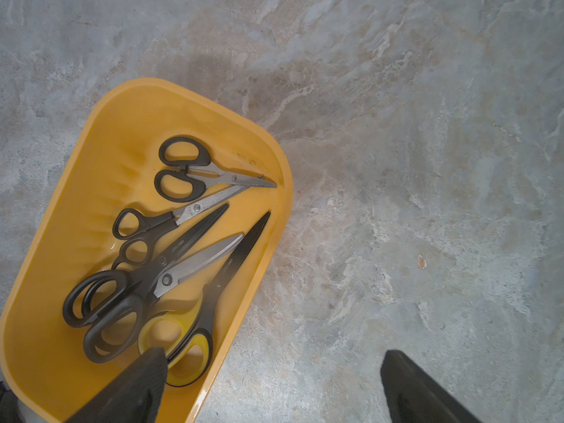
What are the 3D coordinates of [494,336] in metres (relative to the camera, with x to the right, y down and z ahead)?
(0.181, 0.100, 0.205)

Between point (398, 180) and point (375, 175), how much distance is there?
0.020m

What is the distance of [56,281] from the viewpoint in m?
0.192

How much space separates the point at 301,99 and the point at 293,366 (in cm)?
23.5

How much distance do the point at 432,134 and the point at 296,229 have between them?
14.6 centimetres

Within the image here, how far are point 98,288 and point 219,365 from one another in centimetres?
14.7

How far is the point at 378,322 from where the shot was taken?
0.701 feet

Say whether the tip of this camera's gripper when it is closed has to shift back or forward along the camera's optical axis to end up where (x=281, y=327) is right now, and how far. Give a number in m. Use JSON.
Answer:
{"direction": "forward", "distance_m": 0.128}

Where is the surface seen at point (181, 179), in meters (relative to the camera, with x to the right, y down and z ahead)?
(-0.100, -0.029, 0.233)

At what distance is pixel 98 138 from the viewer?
184 mm

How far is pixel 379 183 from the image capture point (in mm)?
222

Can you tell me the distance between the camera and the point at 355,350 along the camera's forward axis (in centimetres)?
21.4

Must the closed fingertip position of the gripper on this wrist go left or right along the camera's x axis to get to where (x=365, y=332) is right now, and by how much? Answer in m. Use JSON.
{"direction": "right", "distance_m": 0.077}

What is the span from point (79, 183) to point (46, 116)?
0.511 feet

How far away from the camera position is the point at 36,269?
0.174m

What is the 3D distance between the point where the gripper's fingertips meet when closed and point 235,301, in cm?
13.5

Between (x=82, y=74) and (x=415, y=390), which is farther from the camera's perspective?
(x=82, y=74)

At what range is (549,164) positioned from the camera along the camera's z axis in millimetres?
212

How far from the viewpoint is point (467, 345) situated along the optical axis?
20.6cm

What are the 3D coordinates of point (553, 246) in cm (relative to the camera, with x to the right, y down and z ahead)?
(22.8, 2.7, 20.7)

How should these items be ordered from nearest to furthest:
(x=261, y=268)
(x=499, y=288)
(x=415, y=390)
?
(x=415, y=390), (x=261, y=268), (x=499, y=288)

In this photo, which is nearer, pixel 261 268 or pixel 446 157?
pixel 261 268

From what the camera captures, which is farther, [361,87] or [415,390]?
[361,87]

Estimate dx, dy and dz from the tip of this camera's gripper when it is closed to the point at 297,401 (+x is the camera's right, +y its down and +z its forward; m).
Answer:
(0.017, 0.110, 0.122)

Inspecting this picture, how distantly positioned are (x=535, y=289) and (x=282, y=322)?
0.217 meters

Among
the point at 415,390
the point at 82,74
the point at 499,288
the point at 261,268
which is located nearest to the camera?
the point at 415,390

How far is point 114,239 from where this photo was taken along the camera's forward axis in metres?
0.230
